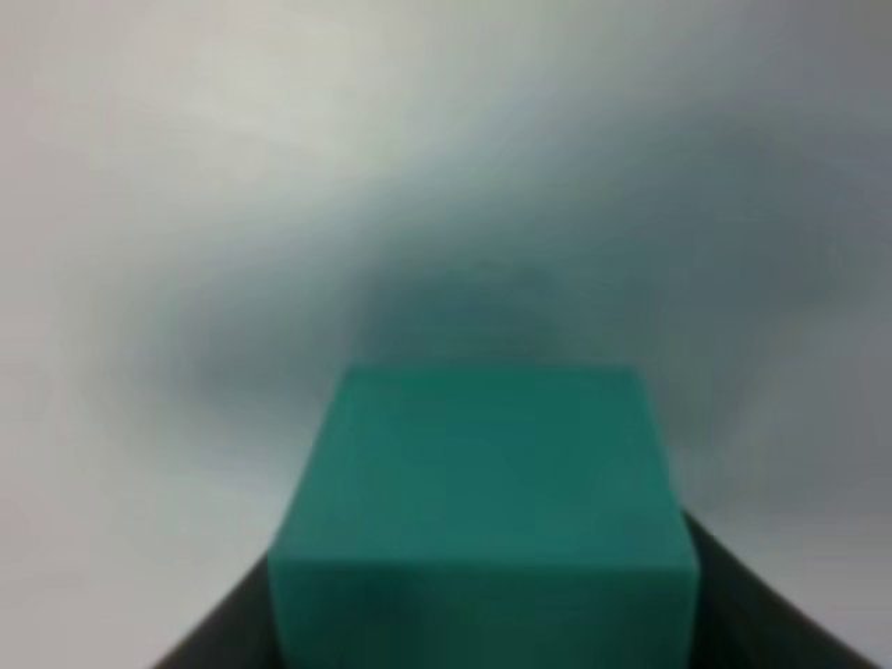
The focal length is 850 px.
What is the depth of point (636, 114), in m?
0.107
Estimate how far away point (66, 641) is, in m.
0.150
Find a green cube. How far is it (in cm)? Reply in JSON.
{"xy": [484, 519], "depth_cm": 9.3}
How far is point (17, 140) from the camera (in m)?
0.111
